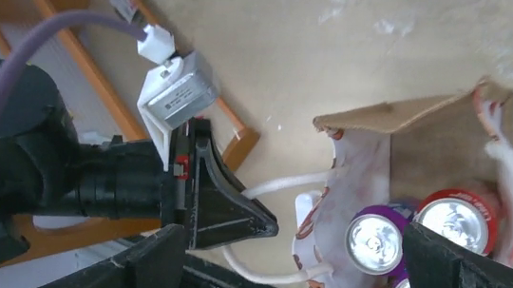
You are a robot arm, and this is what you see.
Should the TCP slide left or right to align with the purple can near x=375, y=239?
right
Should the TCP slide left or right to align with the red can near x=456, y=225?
right
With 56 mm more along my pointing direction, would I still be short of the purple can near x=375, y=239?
Yes
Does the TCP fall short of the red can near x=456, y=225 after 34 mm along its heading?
Yes
